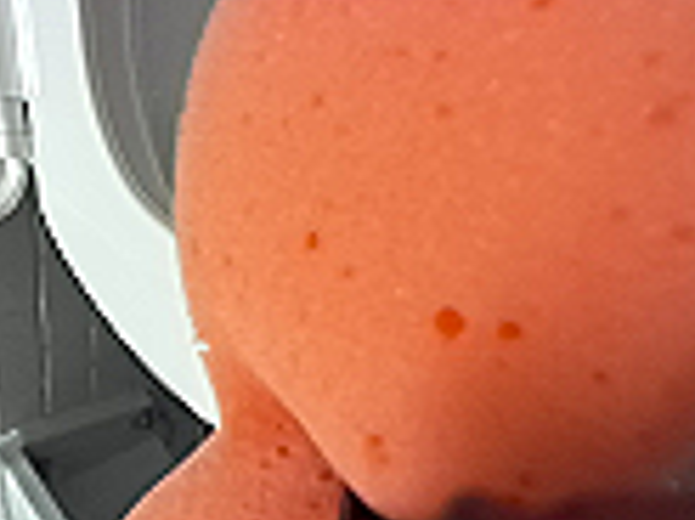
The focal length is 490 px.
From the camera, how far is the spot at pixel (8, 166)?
Looking through the camera, the spot at pixel (8, 166) is about 316 millimetres away.
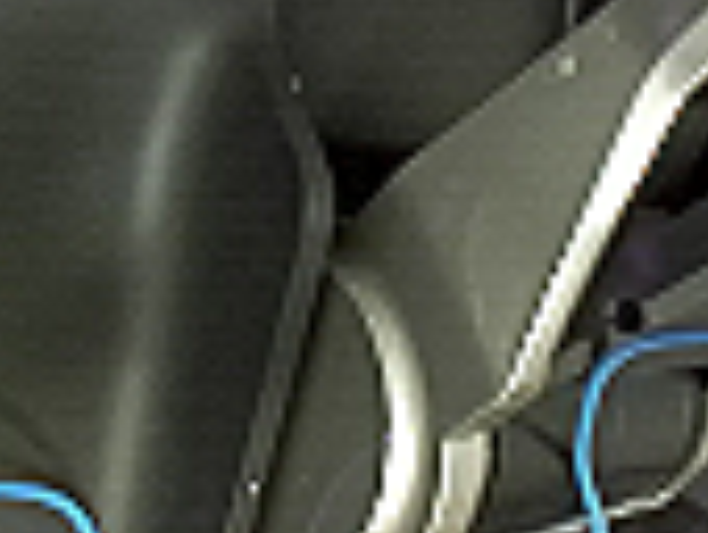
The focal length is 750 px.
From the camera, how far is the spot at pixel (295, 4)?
Looking through the camera, the spot at pixel (295, 4) is about 278 millimetres away.
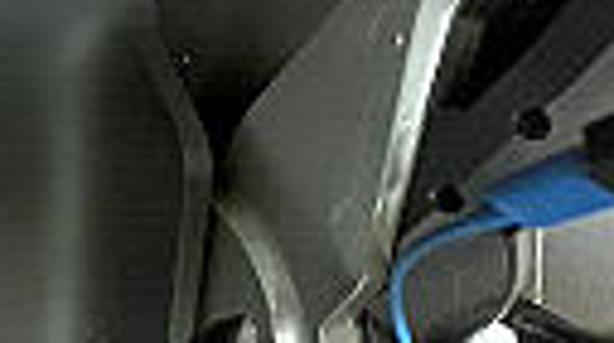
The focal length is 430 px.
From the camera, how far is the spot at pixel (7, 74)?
Looking through the camera, the spot at pixel (7, 74) is about 139 millimetres away.
